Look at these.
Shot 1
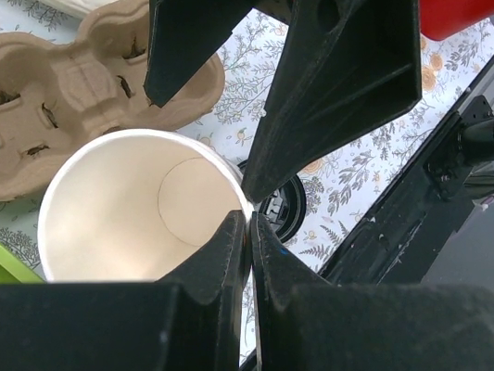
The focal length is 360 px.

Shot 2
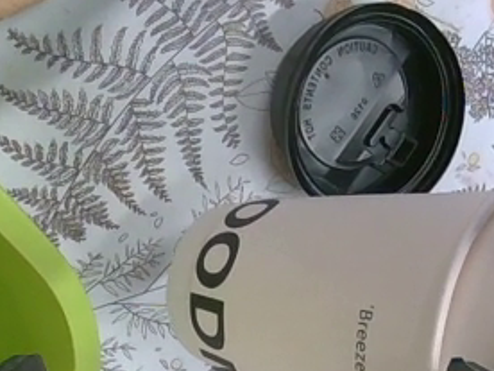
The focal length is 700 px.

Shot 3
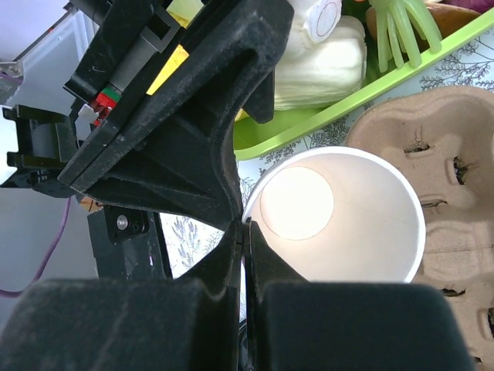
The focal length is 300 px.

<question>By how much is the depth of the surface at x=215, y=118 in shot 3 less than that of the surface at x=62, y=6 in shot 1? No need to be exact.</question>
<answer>22 centimeters</answer>
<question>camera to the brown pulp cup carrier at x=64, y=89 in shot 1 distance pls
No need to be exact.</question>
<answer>26 centimeters</answer>
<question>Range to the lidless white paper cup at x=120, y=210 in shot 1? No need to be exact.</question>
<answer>18 centimeters</answer>
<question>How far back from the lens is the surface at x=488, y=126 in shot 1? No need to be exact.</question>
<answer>51 centimeters</answer>
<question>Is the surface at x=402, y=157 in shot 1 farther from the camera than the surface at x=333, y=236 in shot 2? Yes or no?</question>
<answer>yes</answer>
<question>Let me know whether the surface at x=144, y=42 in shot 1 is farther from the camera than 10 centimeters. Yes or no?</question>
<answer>yes</answer>
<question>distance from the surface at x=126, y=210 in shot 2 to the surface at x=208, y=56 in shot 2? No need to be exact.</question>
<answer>7 centimeters</answer>
